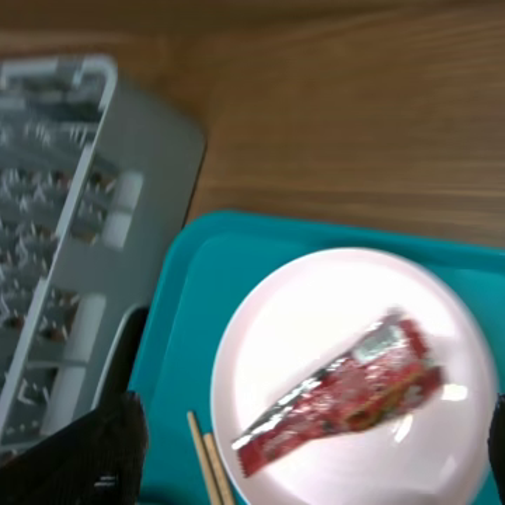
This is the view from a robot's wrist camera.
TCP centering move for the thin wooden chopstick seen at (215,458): 7.2 centimetres left, 19.5 centimetres down
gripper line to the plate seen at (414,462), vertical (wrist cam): 15.9 centimetres down
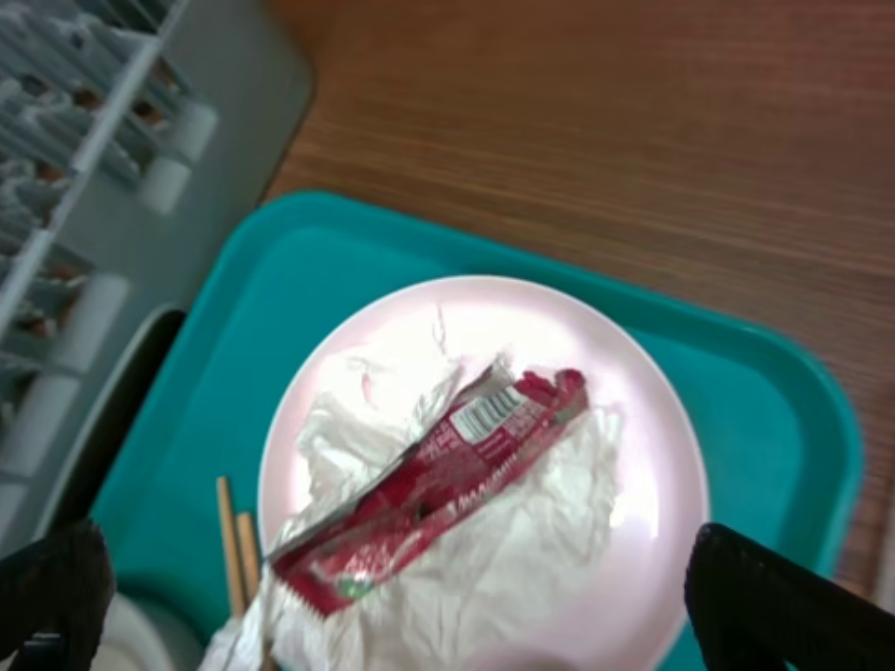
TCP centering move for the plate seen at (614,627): 8.4 centimetres right, 12.8 centimetres down
